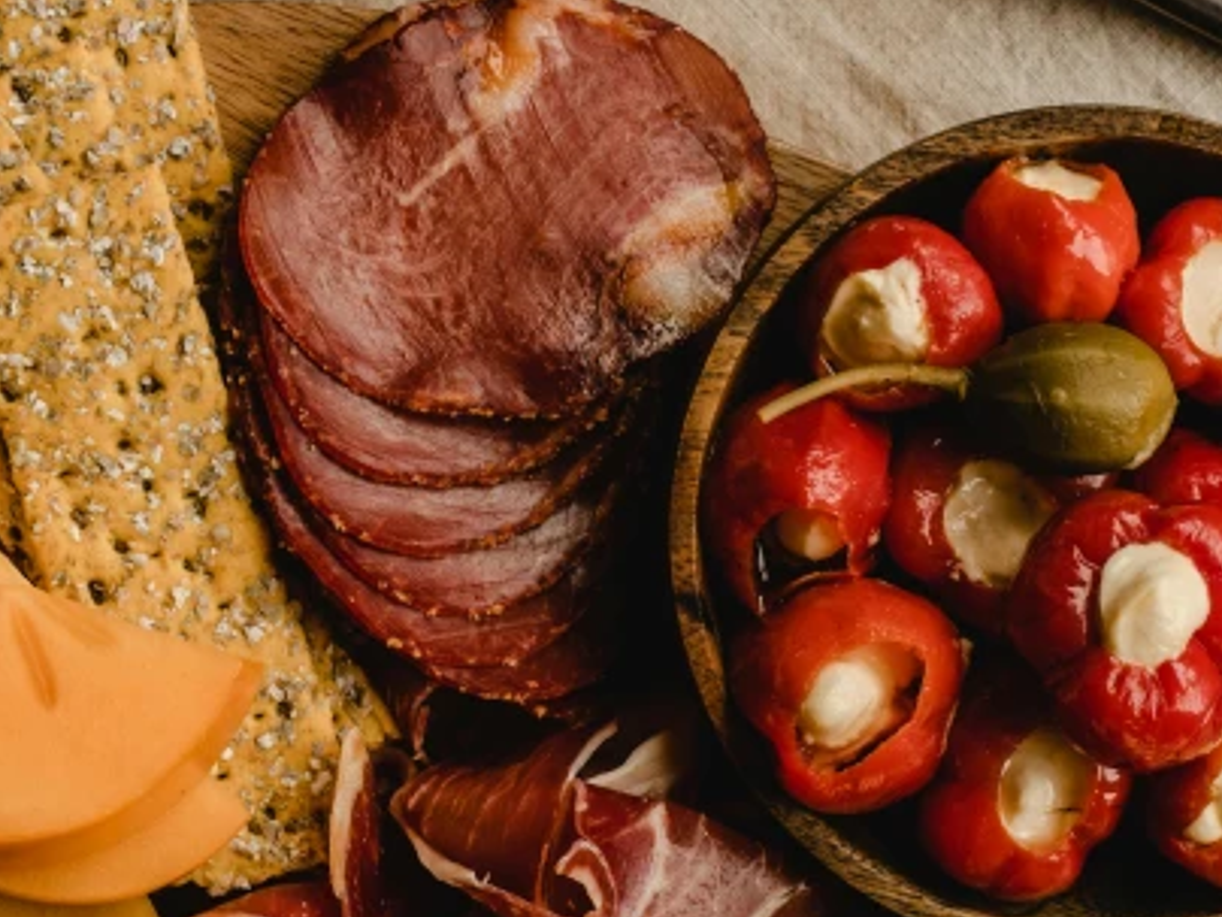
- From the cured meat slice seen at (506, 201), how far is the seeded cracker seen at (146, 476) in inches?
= 2.5
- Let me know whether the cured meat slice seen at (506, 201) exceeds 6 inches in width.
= no
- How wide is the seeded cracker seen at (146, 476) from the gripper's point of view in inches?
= 1.2
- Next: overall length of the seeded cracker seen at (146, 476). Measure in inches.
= 4.0
